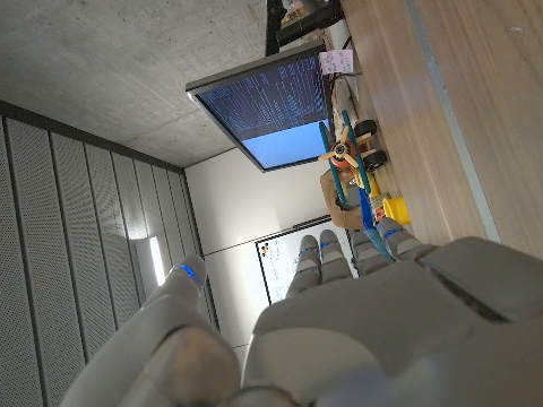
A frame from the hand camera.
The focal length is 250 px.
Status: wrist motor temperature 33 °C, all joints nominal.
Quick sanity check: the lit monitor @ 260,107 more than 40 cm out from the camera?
Yes.

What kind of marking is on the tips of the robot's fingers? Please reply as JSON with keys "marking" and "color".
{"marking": "thin stripe", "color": "blue"}

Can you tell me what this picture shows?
A sideways view from a robot's wrist shows its pale gray hand near a wooden desk holding a toy plane and a lit monitor, with a whiteboard and a concrete surface in the background.

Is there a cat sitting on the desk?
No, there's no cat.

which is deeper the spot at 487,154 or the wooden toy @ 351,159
The wooden toy @ 351,159.

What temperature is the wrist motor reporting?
The wrist motor is reporting 33 °C.

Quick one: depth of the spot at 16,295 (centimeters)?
109.7 cm.

